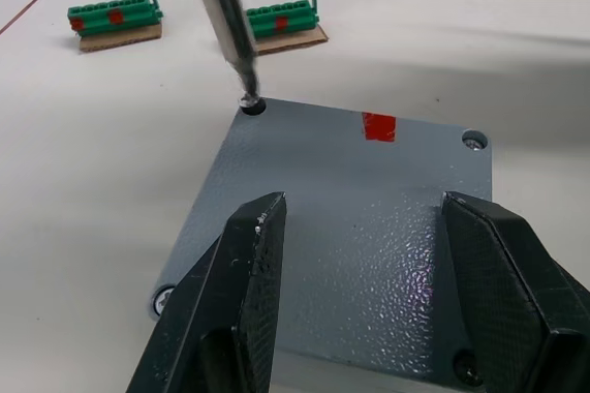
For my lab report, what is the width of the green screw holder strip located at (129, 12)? about 1.6 centimetres
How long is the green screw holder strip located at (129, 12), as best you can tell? about 4.8 centimetres
